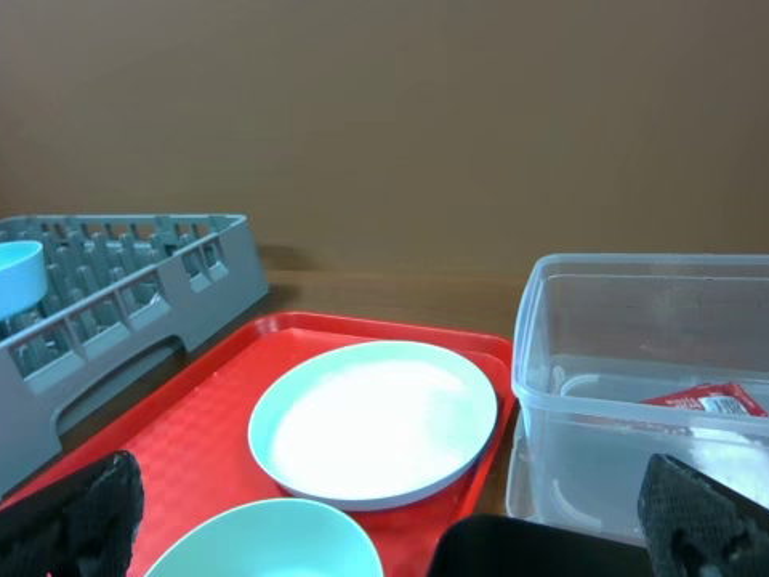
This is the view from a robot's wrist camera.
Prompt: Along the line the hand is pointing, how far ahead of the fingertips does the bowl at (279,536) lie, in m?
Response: ~0.125 m

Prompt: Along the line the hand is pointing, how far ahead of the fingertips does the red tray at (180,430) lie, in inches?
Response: ~10.3 in

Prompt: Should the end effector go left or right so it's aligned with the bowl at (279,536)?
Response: left

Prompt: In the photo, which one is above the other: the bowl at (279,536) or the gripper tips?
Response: the gripper tips

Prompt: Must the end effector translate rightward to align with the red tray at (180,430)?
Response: nope

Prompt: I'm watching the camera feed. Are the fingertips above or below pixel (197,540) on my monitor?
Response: above

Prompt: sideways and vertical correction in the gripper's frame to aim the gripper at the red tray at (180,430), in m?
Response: left: 0.173 m, down: 0.210 m

